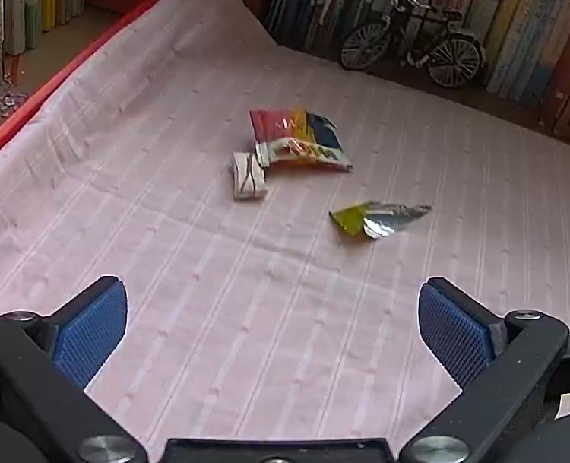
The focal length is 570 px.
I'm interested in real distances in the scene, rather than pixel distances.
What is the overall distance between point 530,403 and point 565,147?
0.591 metres

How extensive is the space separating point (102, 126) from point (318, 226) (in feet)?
0.631

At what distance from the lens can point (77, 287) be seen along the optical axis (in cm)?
35.6

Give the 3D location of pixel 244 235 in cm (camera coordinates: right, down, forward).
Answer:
(-3.0, 0.3, 41.5)

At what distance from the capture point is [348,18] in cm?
59.6

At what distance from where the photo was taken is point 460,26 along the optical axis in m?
0.589

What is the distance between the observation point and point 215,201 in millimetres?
431

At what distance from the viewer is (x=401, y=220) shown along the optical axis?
17.58 inches

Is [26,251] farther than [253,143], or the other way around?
[253,143]

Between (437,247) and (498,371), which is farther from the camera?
(437,247)

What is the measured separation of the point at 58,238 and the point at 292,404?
19.4 centimetres

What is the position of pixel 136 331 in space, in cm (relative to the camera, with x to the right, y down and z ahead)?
(-9.2, 6.4, 34.7)

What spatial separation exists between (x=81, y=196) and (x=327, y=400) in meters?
0.228

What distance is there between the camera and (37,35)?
0.520 m

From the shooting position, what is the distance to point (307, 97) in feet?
1.791

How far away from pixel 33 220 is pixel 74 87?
0.115 metres

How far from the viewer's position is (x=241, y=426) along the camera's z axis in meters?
0.321

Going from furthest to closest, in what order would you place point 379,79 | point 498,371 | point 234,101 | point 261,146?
point 379,79, point 234,101, point 261,146, point 498,371

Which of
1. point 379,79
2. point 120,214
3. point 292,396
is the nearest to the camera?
point 292,396

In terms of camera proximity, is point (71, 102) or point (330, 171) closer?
point (71, 102)

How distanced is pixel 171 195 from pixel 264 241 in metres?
0.079

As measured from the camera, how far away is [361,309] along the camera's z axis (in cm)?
39.1

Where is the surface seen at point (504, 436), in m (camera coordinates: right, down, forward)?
(0.028, 0.028, 0.068)
